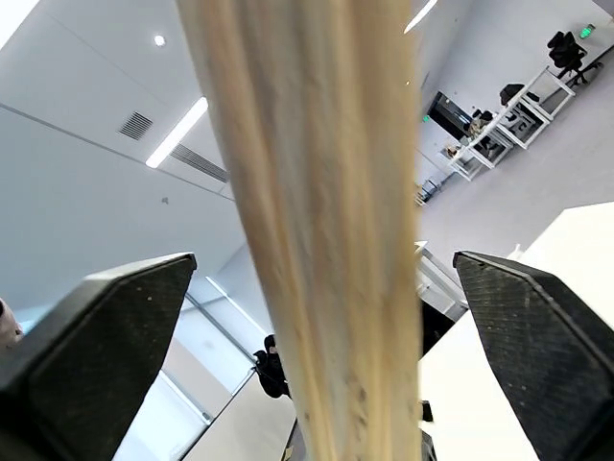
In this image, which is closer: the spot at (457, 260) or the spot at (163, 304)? The spot at (163, 304)
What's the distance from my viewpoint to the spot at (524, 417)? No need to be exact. 3 inches
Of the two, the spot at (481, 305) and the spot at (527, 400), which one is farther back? The spot at (481, 305)
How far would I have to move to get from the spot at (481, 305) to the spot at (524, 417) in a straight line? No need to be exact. 1 inch
